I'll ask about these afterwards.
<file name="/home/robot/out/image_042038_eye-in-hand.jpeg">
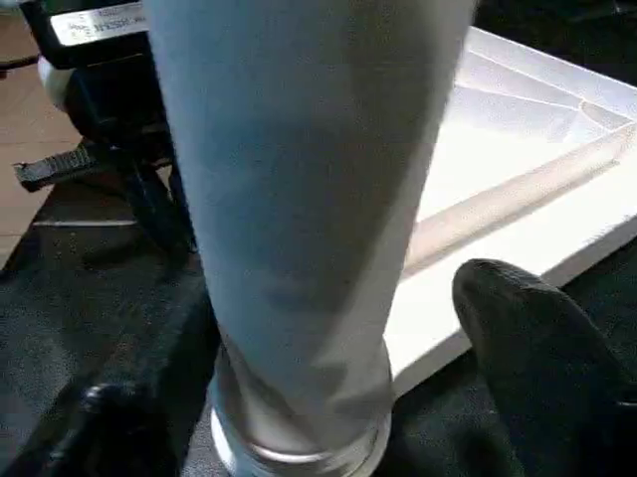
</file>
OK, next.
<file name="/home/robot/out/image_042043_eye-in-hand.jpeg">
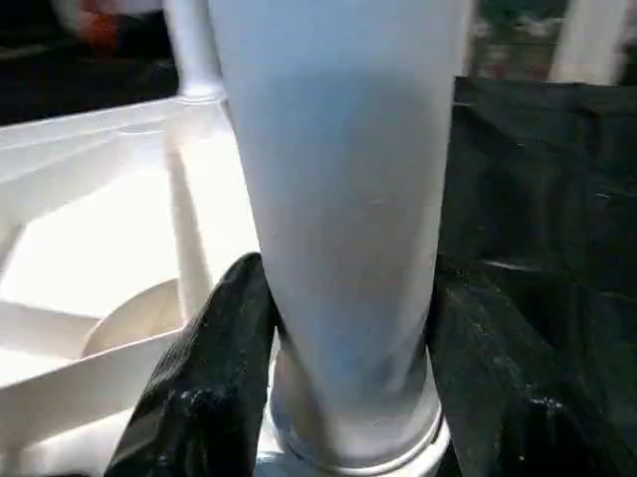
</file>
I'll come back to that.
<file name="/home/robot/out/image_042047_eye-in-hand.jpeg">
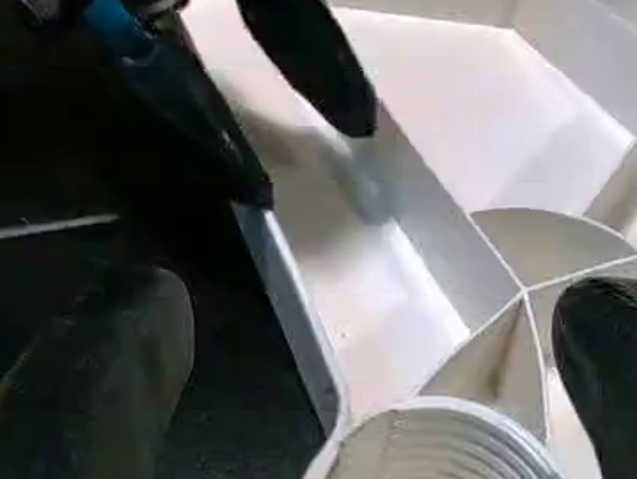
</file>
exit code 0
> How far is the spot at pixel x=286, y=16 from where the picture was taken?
10.0 inches.
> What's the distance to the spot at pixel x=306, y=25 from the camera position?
10.0 inches.
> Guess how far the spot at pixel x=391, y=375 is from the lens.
8.5 inches.
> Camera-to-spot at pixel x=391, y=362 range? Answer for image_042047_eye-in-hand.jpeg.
8.7 inches.
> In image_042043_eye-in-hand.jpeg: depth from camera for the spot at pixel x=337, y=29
1.8 inches.
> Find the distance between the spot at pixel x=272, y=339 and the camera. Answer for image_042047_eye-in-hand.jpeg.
9.1 inches.
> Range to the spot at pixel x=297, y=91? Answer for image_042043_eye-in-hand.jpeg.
2.0 inches.
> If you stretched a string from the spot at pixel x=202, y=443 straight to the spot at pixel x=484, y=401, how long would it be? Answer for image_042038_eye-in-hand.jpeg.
4.8 inches.
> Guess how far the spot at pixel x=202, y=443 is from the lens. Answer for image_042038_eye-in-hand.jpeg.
6.3 inches.
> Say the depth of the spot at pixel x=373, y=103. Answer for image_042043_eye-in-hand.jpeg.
2.0 inches.
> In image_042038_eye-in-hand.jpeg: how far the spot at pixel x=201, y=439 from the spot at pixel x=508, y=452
4.9 inches.
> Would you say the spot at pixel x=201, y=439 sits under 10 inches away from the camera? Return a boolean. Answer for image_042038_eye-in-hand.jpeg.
True
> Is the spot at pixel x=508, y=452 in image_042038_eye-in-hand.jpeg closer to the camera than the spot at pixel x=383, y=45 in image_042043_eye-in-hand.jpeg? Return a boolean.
False
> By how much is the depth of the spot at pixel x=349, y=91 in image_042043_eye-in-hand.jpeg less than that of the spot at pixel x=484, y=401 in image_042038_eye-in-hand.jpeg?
4.9 inches.
